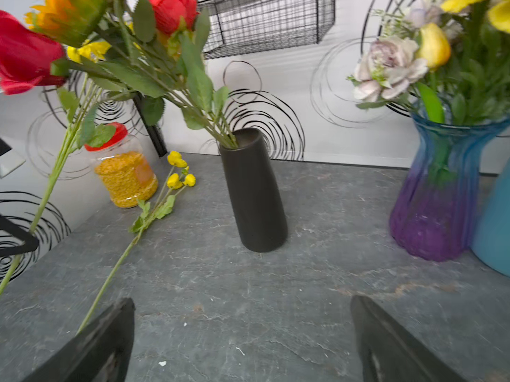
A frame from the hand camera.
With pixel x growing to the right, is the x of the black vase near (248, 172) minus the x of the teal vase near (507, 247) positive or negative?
Negative
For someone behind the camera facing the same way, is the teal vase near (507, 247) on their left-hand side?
No
